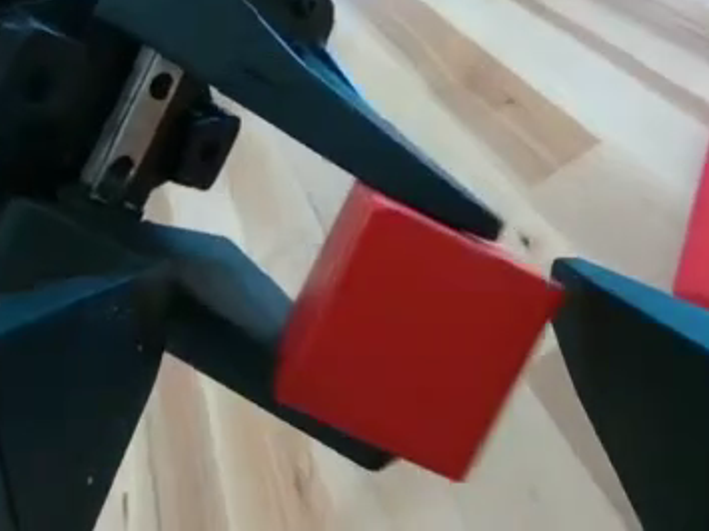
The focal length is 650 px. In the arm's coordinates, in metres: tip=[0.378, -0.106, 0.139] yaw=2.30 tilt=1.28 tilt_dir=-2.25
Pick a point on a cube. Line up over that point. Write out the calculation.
Cube: at (420, 334)
Spot straight below the gripper: (356, 291)
Offset right in the image ~ 0.012 m
Offset up in the image ~ -0.018 m
Image right, in the arm's axes = (cos(yaw), sin(yaw)) = (cos(2.30), sin(2.30)) = (-0.666, 0.746)
Image up, in the arm's axes = (-sin(yaw), cos(yaw)) = (-0.746, -0.666)
Move = offset right * image right + offset up * image up = 0.012 * (-0.666, 0.746) + (-0.018) * (-0.746, -0.666) = (0.005, 0.021) m
New position = tip + move = (0.378, -0.106) + (0.005, 0.021) = (0.383, -0.085) m
Distance to move = sqrt(0.005**2 + 0.021**2) = 0.022 m
Lined up before moving (within 0.02 m)? 0.022 >= 0.02, so no
